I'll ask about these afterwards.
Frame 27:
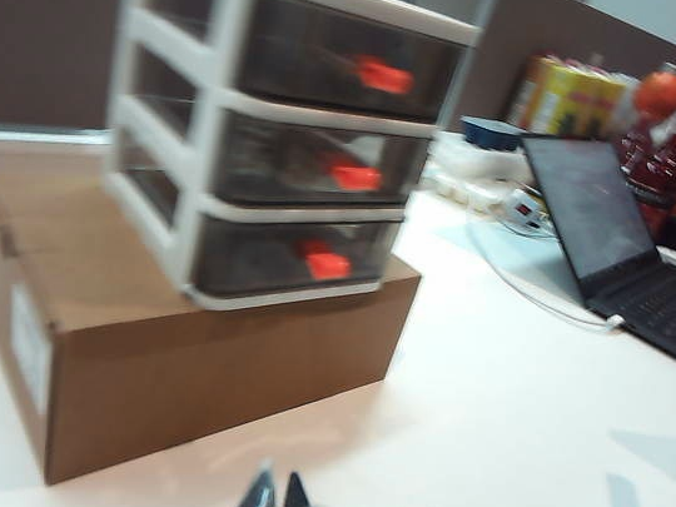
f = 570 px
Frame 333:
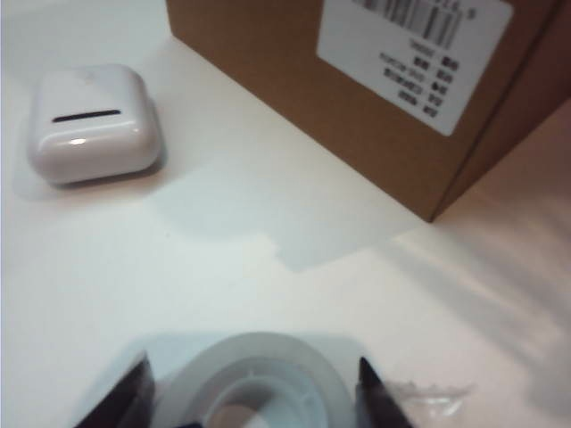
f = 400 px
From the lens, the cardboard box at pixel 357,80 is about 14 cm away.
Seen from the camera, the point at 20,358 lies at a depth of 11 cm.
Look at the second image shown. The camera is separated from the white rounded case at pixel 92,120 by 14 cm.
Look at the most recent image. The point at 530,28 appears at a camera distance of 9 cm.
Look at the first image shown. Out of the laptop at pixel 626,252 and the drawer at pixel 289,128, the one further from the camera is the laptop.
